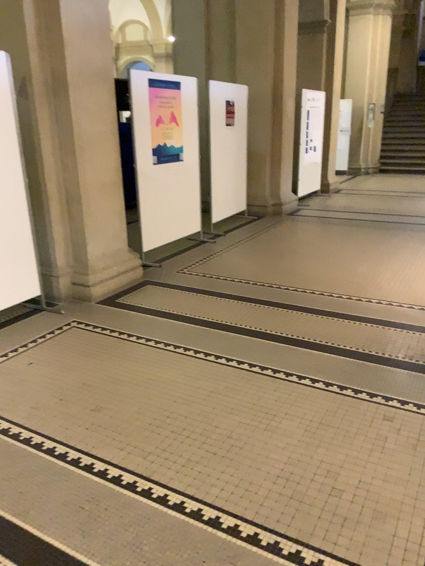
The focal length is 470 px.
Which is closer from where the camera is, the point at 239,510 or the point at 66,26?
the point at 239,510

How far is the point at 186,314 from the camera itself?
149 inches

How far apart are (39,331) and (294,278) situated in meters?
2.33

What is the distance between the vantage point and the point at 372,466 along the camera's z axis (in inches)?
80.3

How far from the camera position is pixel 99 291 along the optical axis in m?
4.14

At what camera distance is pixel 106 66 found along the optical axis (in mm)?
3928

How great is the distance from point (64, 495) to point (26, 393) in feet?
2.95

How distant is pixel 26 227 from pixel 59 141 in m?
0.74

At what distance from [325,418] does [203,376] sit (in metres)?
0.78

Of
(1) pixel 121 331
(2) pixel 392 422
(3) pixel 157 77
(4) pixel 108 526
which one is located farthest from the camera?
(3) pixel 157 77

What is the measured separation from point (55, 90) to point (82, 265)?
1.41 metres

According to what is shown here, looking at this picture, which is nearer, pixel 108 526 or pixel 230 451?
pixel 108 526

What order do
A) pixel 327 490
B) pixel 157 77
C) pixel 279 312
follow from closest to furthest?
pixel 327 490 < pixel 279 312 < pixel 157 77

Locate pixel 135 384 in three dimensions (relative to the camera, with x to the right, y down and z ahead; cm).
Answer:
(-45, 63, 275)

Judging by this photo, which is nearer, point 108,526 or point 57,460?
point 108,526

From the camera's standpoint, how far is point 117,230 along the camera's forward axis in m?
4.32

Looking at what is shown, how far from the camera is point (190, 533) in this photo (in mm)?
1734

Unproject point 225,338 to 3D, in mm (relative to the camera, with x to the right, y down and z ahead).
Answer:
(100, 436, 3328)

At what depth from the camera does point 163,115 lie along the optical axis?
4.98m

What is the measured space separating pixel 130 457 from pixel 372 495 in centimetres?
104

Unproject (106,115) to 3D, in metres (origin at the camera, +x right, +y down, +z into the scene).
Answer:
(-0.90, -1.38, 4.00)

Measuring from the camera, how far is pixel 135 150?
4.83 metres

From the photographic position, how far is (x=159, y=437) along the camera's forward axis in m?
2.27
